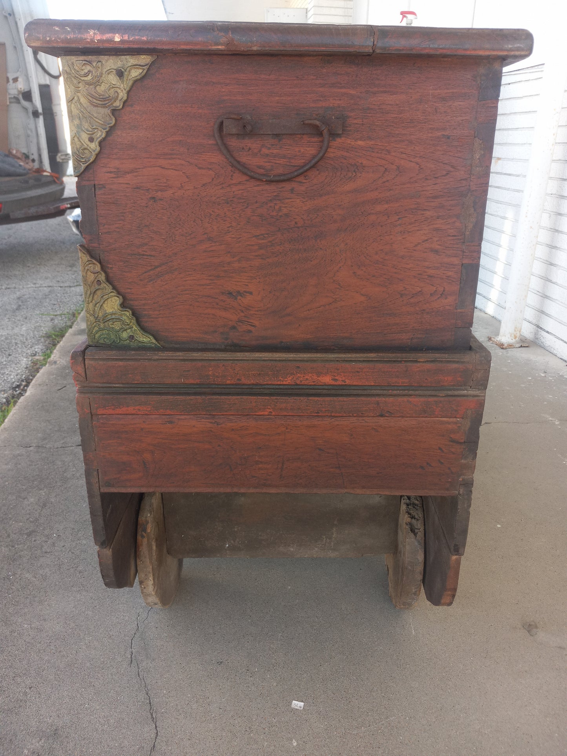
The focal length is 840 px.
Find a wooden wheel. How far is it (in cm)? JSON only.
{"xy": [155, 555], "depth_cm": 123.4}
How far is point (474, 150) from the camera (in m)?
0.973
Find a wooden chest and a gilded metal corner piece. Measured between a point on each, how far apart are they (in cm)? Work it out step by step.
Wooden chest: at (280, 288), depth ≈ 102.5 cm
Gilded metal corner piece: at (97, 97), depth ≈ 95.3 cm
Difference in the image plane ≈ 29.4 cm
Depth difference = 102.5 - 95.3 = 7.2 cm
Straight-line distance = √(difference in the image plane² + depth difference²) = √(29.4² + 7.2²) = 30.3 cm
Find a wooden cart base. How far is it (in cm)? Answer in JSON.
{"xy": [280, 460], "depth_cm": 106.6}
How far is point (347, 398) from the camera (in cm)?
103.9
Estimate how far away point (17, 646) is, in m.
1.240
